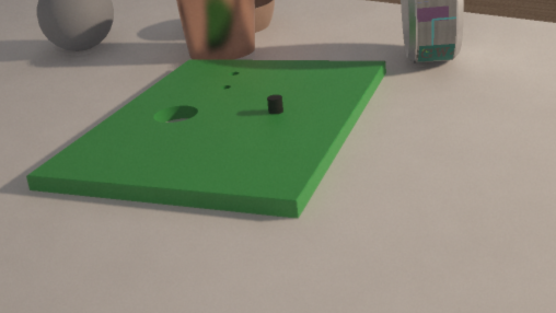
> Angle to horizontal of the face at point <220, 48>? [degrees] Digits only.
83
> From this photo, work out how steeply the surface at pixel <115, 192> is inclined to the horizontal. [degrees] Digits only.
90
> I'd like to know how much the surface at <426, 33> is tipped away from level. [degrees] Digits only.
74
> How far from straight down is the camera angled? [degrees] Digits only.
65
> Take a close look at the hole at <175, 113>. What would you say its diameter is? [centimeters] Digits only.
2.9
